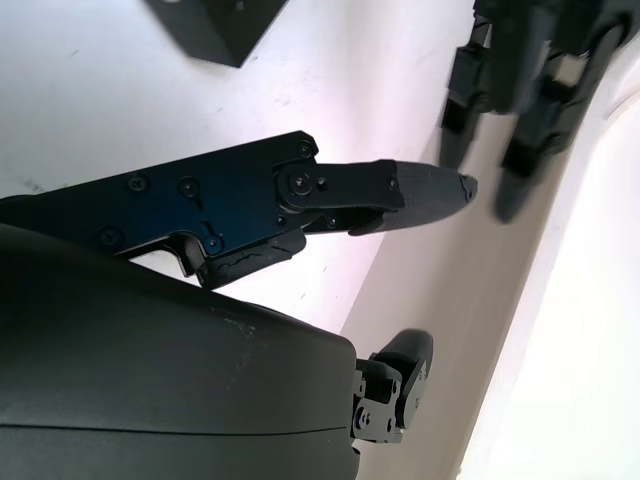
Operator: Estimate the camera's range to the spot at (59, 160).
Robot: It's about 19.6 cm away.
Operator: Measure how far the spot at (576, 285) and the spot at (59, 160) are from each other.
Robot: About 71.0 cm apart.
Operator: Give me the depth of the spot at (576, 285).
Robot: The camera is 64.0 cm from the spot at (576, 285).
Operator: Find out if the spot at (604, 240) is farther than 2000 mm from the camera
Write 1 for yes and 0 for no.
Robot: 0
